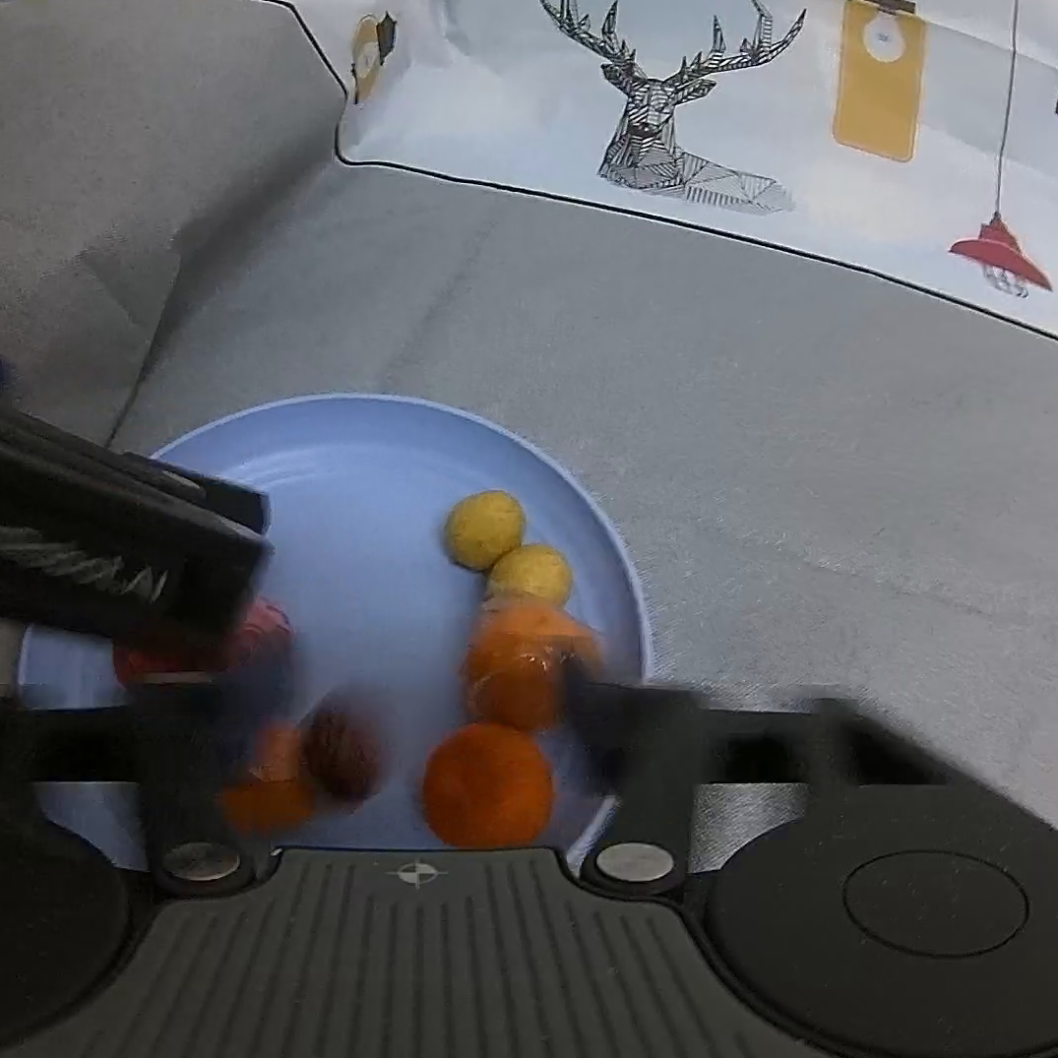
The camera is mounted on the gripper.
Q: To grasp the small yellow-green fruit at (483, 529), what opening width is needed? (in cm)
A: For the small yellow-green fruit at (483, 529), the width is 2.8 cm.
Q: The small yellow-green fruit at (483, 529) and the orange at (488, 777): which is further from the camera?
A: Out of the small yellow-green fruit at (483, 529) and the orange at (488, 777), the one further from the camera is the small yellow-green fruit.
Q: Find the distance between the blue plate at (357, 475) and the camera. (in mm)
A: Seen from the camera, the blue plate at (357, 475) lies at a depth of 275 mm.
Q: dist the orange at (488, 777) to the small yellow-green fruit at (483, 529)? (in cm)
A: The distance of the orange at (488, 777) from the small yellow-green fruit at (483, 529) is about 8.7 cm.
